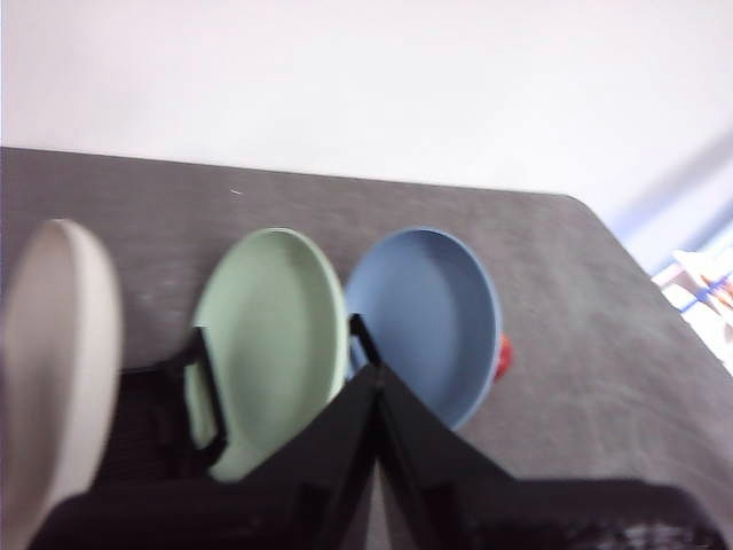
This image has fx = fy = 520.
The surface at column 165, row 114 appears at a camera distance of 640 millimeters.
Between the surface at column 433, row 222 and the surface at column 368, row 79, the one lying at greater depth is the surface at column 433, row 222.
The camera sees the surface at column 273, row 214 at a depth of 700 millimeters.
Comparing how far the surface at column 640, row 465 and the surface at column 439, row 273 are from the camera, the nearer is the surface at column 439, row 273.
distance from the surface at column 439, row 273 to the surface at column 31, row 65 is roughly 474 millimeters
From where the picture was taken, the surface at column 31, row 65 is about 540 millimeters away.
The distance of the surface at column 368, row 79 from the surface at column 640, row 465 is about 600 millimeters.
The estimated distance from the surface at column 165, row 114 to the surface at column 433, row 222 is 417 millimeters.
